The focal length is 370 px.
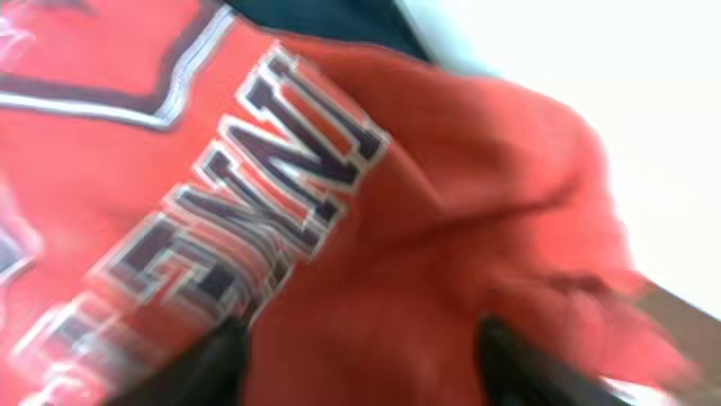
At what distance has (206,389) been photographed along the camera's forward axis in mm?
71

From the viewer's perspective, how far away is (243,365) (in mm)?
94

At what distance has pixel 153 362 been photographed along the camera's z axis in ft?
0.304

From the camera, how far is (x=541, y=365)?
66 millimetres

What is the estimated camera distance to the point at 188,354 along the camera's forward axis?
70mm

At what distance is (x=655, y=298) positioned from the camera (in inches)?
11.43

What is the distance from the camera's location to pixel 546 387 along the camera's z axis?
0.203 ft

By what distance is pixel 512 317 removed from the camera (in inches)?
4.63
